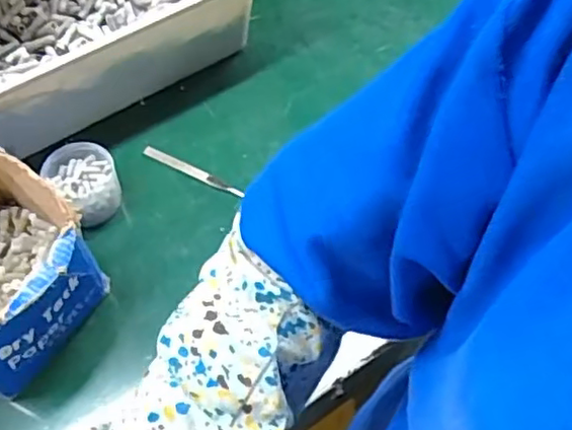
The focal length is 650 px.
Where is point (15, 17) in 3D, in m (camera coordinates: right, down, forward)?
(-0.277, -0.201, 0.636)

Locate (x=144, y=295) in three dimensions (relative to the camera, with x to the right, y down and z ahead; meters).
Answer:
(-0.126, 0.071, 0.570)

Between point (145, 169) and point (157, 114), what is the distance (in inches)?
3.04

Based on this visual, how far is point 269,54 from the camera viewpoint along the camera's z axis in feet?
2.287

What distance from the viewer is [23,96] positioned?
21.58 inches

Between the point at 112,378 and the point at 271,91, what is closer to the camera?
the point at 112,378

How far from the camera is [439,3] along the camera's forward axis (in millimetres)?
717

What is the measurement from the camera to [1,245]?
0.542m

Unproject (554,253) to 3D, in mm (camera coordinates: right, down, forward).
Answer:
(87, 12, 221)

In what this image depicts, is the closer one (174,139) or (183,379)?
(183,379)

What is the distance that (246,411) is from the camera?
0.295 m

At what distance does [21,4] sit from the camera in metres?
0.639

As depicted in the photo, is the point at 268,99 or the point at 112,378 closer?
the point at 112,378

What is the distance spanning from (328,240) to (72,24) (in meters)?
0.467

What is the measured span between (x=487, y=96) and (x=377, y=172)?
56mm

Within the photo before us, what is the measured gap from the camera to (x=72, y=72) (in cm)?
55.8

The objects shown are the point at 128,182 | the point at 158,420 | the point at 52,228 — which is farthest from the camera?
the point at 128,182

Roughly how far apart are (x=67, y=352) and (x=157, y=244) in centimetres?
12.1

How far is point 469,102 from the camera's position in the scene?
23.1 centimetres

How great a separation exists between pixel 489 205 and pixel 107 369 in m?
0.396

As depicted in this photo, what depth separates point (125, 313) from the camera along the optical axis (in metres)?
0.562

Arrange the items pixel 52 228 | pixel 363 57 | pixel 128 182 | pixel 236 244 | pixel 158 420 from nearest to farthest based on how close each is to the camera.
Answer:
pixel 158 420
pixel 236 244
pixel 52 228
pixel 128 182
pixel 363 57

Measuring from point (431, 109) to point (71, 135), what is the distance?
0.486m
